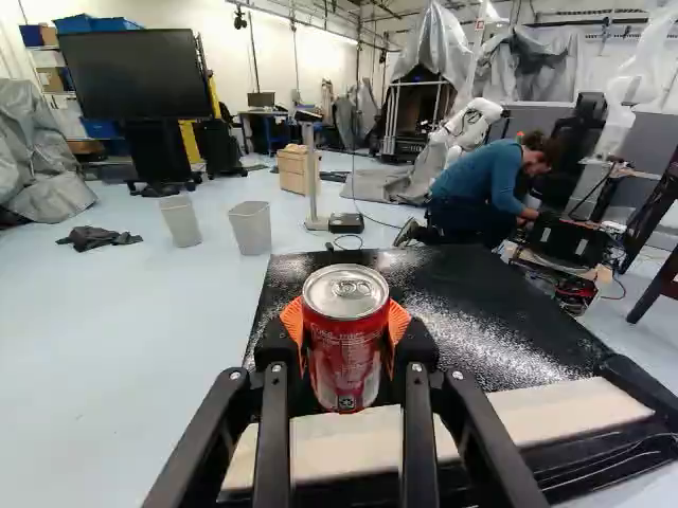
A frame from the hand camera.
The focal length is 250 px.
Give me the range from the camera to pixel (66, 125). 3624 mm.
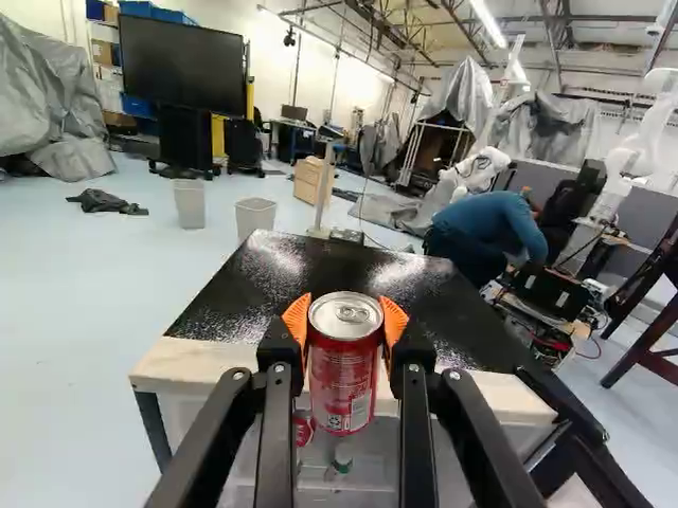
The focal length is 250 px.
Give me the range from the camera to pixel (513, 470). 83 mm.
